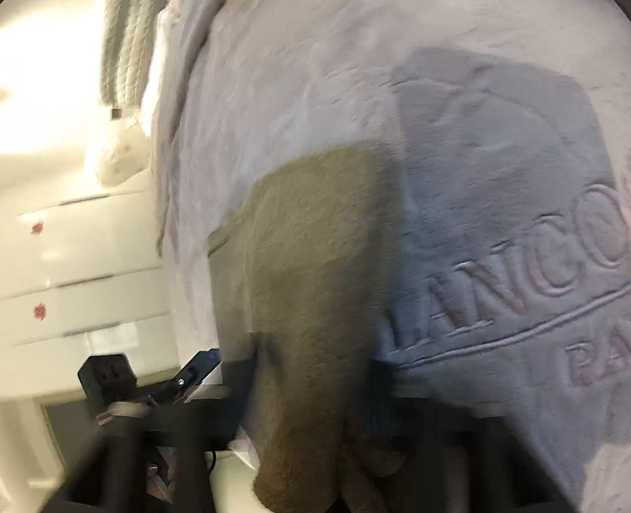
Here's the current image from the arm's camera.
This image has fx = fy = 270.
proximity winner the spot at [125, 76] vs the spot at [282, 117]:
The spot at [282, 117]
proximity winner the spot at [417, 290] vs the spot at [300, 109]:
The spot at [417, 290]
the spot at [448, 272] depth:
9.3 cm
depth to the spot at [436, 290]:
9.7 cm
